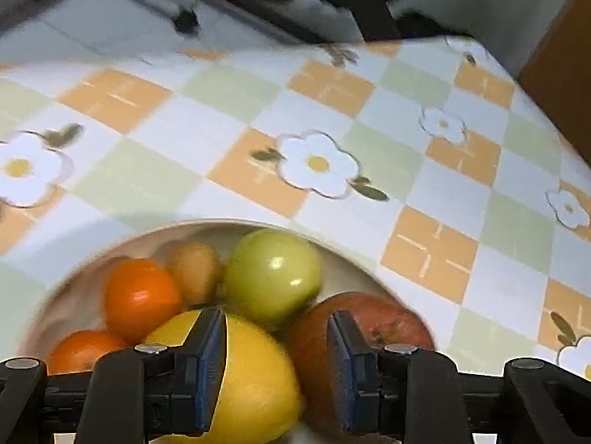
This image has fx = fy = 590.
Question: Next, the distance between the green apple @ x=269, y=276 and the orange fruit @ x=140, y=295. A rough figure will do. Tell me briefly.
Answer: Estimated: 6 centimeters.

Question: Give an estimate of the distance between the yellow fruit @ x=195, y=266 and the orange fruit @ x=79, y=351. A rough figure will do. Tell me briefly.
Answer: Looks like 7 centimeters.

